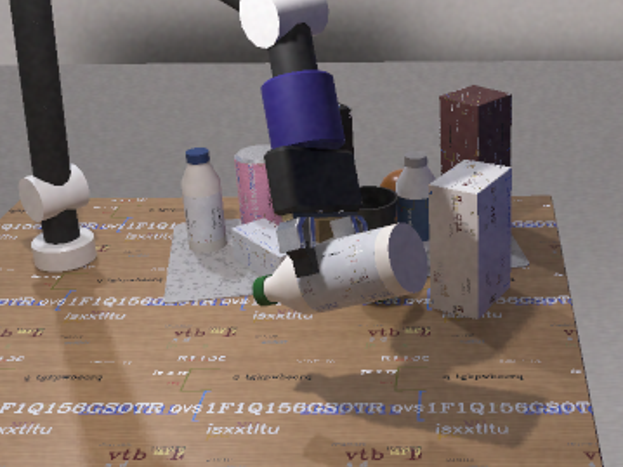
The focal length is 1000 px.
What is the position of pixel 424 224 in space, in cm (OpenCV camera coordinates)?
(14.8, -1.1, 131.0)

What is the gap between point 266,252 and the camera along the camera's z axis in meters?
1.269

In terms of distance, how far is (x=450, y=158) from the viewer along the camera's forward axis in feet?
4.416

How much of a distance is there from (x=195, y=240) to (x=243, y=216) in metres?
0.072

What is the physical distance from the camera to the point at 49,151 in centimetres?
129.4

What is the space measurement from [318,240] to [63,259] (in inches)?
12.88

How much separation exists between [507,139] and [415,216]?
0.557 ft

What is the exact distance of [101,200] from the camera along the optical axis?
1574 mm

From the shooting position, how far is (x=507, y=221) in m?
1.174

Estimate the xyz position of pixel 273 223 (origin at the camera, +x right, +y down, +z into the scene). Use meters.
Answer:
(-0.050, -0.015, 1.373)

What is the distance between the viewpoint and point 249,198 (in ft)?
4.463

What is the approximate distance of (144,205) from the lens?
1544mm

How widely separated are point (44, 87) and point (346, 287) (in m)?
0.535

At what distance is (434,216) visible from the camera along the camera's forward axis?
1.134m
